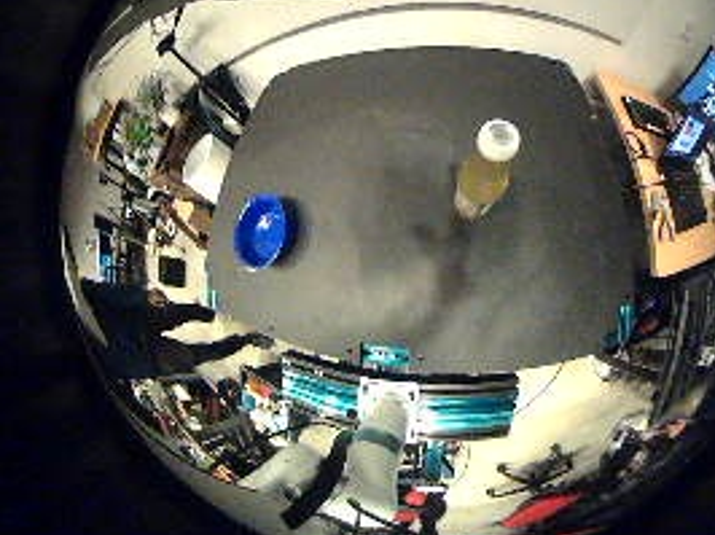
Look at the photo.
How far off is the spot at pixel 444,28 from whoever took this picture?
I'd say 29.0 centimeters.
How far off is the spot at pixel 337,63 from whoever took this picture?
I'd say 50.5 centimeters.
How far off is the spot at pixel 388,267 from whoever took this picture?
I'd say 39.7 centimeters.
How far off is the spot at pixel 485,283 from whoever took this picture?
I'd say 32.7 centimeters.
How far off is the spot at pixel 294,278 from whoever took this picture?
I'd say 48.1 centimeters.
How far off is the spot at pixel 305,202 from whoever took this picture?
I'd say 48.3 centimeters.
